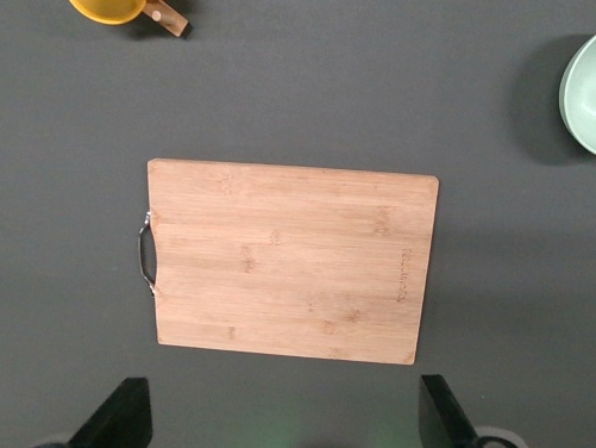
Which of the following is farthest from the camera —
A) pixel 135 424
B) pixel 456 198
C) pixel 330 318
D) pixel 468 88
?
pixel 330 318

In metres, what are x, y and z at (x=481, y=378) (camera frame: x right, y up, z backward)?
(0.238, -0.200, -0.584)

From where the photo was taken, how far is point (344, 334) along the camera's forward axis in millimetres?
574

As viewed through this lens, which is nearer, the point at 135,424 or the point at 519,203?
the point at 135,424

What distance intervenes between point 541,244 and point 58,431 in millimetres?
705

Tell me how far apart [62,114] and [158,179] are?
0.134m

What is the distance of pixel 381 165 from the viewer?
52.3 cm

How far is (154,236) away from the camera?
1.842 feet

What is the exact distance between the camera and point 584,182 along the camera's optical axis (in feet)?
1.661

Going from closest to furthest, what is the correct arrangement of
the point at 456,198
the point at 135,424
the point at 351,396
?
the point at 135,424 → the point at 456,198 → the point at 351,396

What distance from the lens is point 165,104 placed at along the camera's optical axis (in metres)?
0.528

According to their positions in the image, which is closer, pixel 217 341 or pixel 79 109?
pixel 79 109

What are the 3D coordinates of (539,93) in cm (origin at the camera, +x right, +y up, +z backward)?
(26.0, 14.0, -48.6)

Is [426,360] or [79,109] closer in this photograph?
[79,109]

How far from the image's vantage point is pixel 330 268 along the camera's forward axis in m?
0.550

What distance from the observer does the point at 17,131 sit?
553 mm

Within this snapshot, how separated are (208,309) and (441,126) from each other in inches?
13.95

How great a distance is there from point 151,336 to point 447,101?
18.44 inches

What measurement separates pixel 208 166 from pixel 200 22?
0.505ft

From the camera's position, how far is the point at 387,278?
1.795ft

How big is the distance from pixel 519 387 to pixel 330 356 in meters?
0.251

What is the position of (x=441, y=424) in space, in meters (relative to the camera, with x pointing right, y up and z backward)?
(0.038, -0.053, -0.119)

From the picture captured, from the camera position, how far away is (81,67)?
0.526 meters
